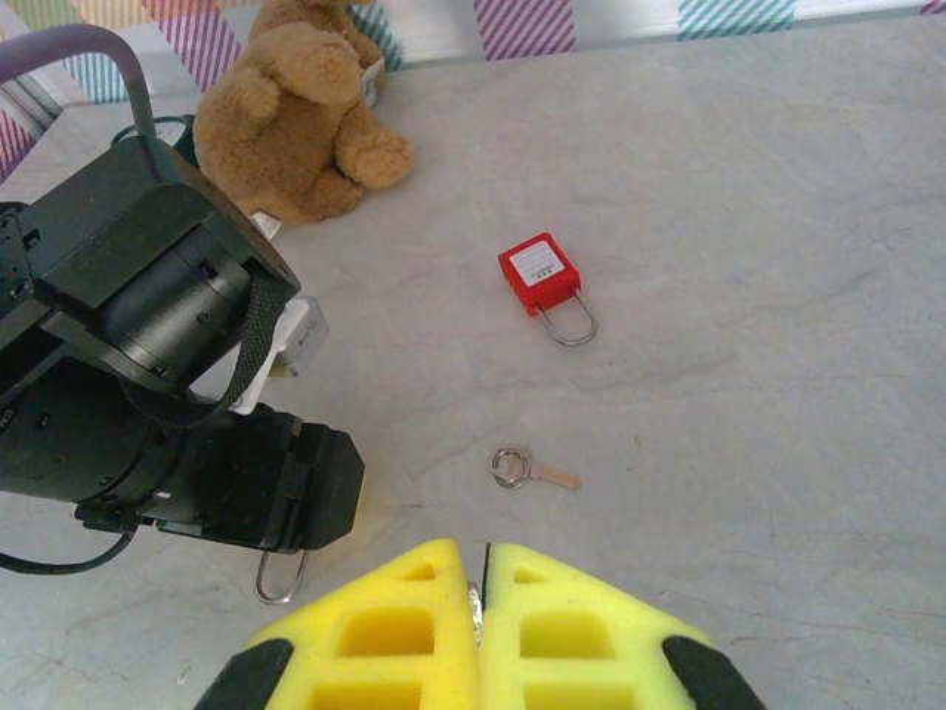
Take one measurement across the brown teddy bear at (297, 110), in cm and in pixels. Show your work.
Physical size ≈ 13.3 cm
Opposite edges: (195, 146), (361, 88)
Size in pixels = √((361 - 195)² + (146 - 88)²) = 176 px
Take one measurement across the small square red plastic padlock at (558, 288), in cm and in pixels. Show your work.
Physical size ≈ 4.0 cm
Opposite edges: (526, 309), (580, 275)
Size in pixels = √((580 - 526)² + (309 - 275)²) = 64 px
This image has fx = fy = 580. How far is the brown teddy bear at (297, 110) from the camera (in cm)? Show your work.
Distance from the camera = focal length × physical size / size in pixels = 580 × 13.3 / 176 = 43.8 cm
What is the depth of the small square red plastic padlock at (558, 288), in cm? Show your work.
Distance from the camera = focal length × physical size / size in pixels = 580 × 4.0 / 64 = 36.2 cm
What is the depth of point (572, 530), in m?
0.306
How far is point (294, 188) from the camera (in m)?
0.457
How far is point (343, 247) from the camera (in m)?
0.465
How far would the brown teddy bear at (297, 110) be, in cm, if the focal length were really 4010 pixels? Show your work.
Distance from the camera = focal length × physical size / size in pixels = 4010 × 13.3 / 176 = 303.0 cm
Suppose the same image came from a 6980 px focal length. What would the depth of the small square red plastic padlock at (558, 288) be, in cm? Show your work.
Distance from the camera = focal length × physical size / size in pixels = 6980 × 4.0 / 64 = 436.2 cm
